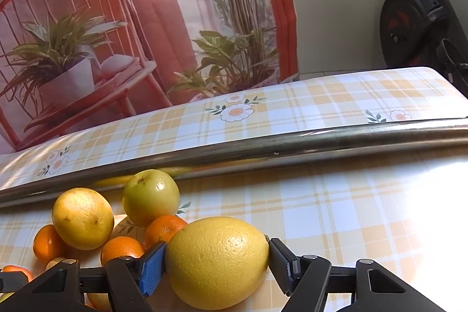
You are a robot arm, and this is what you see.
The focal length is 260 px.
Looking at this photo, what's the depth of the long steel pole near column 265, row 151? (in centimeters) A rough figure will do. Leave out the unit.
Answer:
20
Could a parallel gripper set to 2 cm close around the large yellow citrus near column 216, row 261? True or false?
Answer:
False.
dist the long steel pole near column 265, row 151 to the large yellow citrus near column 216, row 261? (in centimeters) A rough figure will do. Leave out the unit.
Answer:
12
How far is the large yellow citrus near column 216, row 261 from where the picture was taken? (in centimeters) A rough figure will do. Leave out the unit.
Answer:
11
